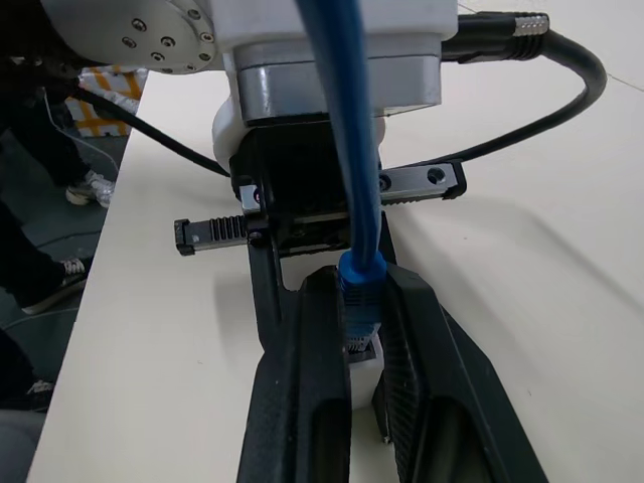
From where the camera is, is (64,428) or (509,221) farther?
(509,221)

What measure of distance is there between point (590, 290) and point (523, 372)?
57 millimetres

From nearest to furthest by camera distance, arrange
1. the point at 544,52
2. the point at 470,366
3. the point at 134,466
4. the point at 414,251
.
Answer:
the point at 470,366 < the point at 544,52 < the point at 134,466 < the point at 414,251

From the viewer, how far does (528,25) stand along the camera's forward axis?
9.8cm

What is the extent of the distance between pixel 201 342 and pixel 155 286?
0.044 m

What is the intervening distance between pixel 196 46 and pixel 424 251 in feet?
0.452

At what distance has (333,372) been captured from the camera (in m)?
0.063

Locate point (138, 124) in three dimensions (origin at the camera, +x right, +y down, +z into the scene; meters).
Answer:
(-0.090, -0.060, 0.198)

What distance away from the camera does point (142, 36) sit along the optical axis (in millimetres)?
153

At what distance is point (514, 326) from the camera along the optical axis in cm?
16.6

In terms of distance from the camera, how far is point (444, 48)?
0.317 ft

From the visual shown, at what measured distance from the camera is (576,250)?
0.629 ft

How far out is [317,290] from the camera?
0.079 metres

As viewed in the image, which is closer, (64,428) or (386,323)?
(386,323)

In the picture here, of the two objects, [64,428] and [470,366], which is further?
[64,428]

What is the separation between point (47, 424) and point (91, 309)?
0.175ft

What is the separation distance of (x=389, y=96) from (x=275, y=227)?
58 millimetres

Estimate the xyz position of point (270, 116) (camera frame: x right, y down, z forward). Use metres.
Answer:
(-0.010, -0.026, 0.083)

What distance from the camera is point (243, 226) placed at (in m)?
0.144

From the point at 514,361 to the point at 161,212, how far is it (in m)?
0.199

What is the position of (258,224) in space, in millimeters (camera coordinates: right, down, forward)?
(-19, -6, 128)

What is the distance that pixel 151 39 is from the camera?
155 millimetres

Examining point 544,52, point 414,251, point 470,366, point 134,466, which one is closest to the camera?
point 470,366
